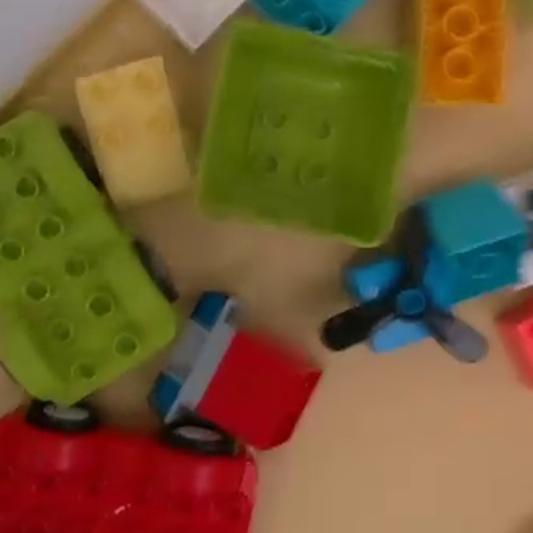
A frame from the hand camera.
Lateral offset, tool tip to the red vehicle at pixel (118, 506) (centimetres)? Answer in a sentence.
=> The left-right offset of the red vehicle at pixel (118, 506) with respect to the end effector is 5.3 centimetres to the left.
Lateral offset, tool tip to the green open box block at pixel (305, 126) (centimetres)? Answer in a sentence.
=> The left-right offset of the green open box block at pixel (305, 126) with respect to the end effector is 1.2 centimetres to the right.
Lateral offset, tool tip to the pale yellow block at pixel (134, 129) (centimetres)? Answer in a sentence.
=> The left-right offset of the pale yellow block at pixel (134, 129) with respect to the end effector is 5.0 centimetres to the left.
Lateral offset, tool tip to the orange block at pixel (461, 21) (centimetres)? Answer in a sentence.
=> The left-right offset of the orange block at pixel (461, 21) with respect to the end effector is 7.2 centimetres to the right.
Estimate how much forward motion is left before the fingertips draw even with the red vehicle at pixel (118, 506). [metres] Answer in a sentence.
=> The fingertips would draw even with the red vehicle at pixel (118, 506) after a forward move of 0.079 metres.
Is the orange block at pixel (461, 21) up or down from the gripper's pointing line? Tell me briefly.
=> It's up.
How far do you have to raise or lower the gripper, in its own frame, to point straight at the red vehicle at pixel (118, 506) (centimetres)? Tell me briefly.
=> It's 11.3 centimetres down in the gripper's frame.
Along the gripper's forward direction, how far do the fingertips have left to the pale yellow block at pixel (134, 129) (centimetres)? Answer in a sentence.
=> Depth-wise, along the approach, the pale yellow block at pixel (134, 129) lies in front of the fingers by 15.0 centimetres.
